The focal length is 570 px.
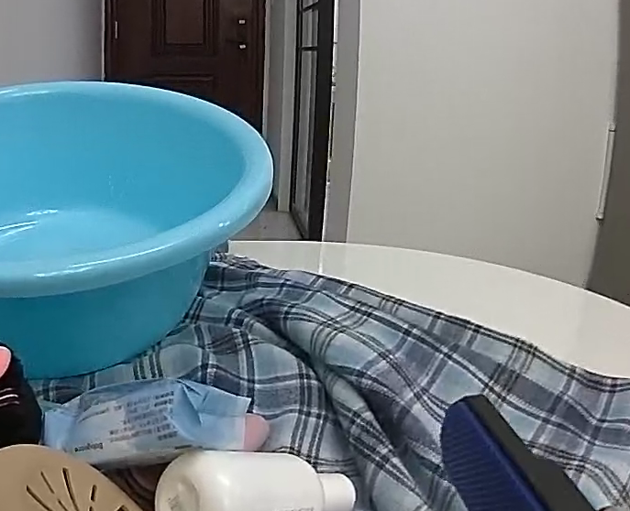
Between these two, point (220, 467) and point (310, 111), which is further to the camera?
point (310, 111)

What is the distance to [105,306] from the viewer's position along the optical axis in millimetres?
280

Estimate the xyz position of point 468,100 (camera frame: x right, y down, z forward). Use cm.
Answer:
(47.6, -45.7, 162.1)

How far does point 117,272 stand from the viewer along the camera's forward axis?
0.239 m

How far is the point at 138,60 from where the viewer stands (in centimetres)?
380.9

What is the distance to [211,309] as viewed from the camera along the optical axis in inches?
15.84

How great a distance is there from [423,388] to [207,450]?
6.67 inches

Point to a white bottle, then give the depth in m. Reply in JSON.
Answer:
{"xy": [249, 503], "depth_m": 0.173}

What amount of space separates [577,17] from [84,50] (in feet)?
9.539

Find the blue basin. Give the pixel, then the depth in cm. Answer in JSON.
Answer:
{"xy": [48, 217], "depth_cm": 45.4}

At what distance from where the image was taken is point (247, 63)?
3960 millimetres

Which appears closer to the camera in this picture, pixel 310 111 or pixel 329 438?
pixel 329 438

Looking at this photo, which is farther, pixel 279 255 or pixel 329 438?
pixel 279 255

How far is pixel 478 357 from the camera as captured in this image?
0.340 metres

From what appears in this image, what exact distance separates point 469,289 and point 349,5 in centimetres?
130.0

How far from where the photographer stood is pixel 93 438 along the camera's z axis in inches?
7.26

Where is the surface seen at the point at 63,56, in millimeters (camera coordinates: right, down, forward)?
(-1339, -1100, 2722)

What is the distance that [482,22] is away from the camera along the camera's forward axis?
60.88 inches

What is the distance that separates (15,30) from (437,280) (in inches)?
84.51
